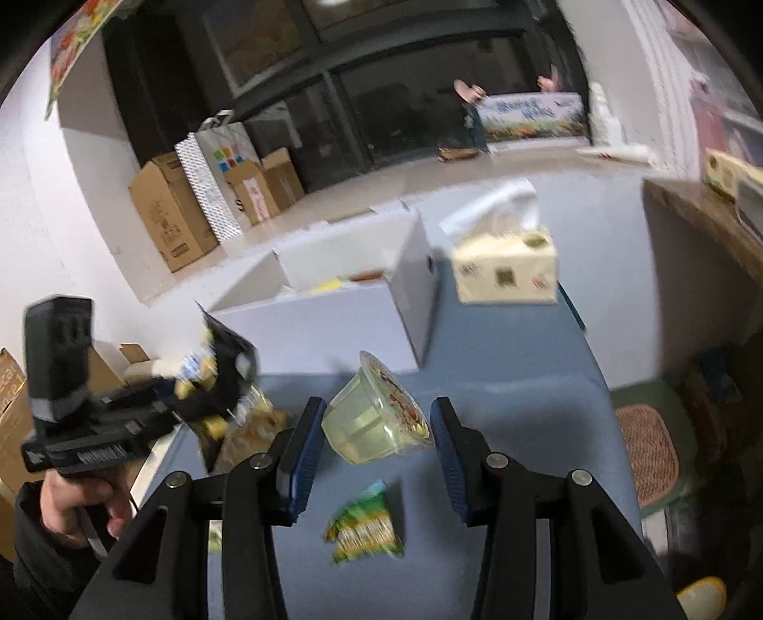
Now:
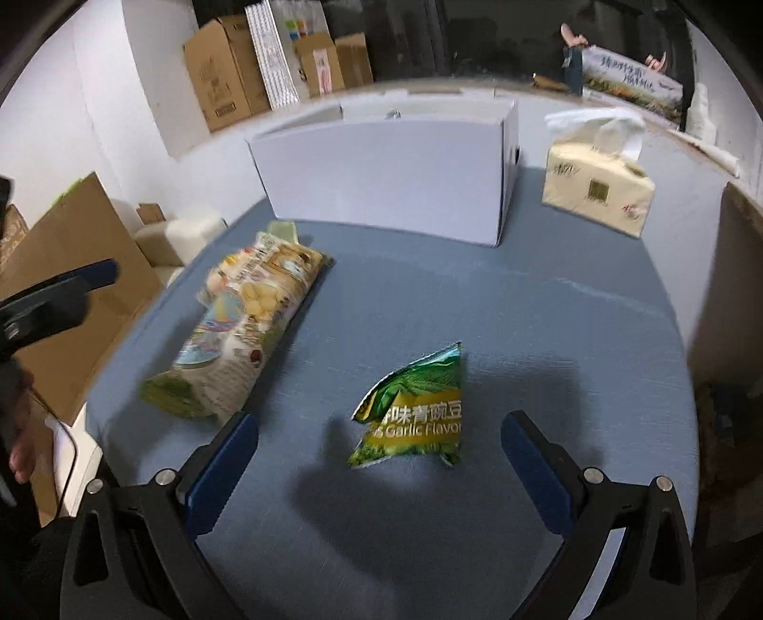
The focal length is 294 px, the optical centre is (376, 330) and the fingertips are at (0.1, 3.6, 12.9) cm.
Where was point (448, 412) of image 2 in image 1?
[381, 526]
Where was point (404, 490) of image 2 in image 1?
[370, 574]
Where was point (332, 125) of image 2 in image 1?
[265, 304]
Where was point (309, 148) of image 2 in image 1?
[252, 324]
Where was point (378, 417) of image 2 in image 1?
[338, 537]
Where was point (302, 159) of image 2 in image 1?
[249, 331]
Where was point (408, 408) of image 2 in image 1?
[352, 532]
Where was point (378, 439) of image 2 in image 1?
[342, 551]
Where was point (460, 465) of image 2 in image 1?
[404, 556]
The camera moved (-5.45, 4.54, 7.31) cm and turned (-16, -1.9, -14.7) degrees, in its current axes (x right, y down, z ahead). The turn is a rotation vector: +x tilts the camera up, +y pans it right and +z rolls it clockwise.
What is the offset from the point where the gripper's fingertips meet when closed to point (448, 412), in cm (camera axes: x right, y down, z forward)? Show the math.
In image 1: (381, 526)
Lens distortion: too large to triangulate
Depth by eye ~ 13.6 cm
Right of the camera ~ 3.5 cm
Down from the camera ~ 4.0 cm
Offset = (right, down, depth) - fingertips = (3.5, 4.0, 13.6) - (0.1, 3.6, 12.9) = (3.4, 0.4, 0.7) cm
Between the fingers? maybe
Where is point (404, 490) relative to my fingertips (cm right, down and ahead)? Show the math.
In image 1: (370, 574)
Lens distortion: too large to triangulate
Depth by eye ~ 13.8 cm
Right of the camera ~ 1.5 cm
Down from the camera ~ 8.4 cm
Offset = (right, down, depth) - fingertips = (1.5, 8.4, 13.8) - (0.1, 3.6, 12.9) = (1.4, 4.8, 0.9) cm
Between the fingers? no
